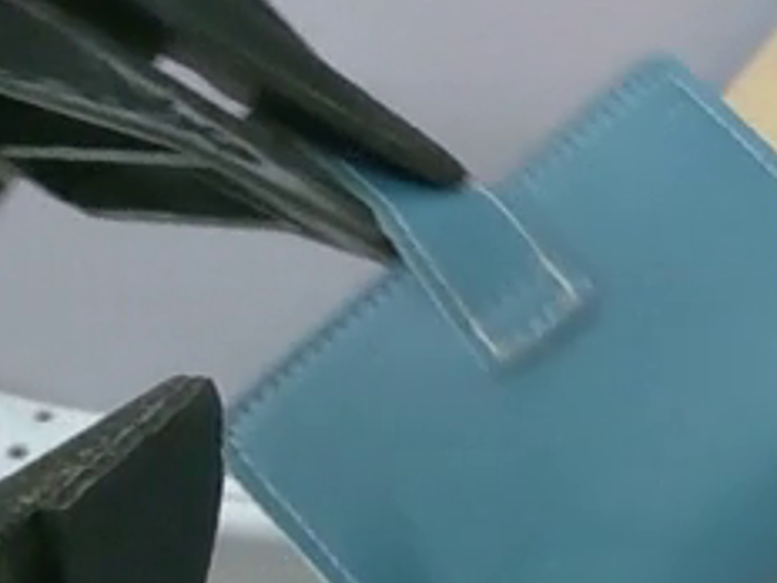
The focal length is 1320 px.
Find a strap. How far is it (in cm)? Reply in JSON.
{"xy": [463, 242], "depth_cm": 21.8}
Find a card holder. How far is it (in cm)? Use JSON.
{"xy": [560, 454], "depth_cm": 21.2}
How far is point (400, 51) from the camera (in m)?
0.715
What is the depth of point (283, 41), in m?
0.213
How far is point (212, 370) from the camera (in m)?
0.801
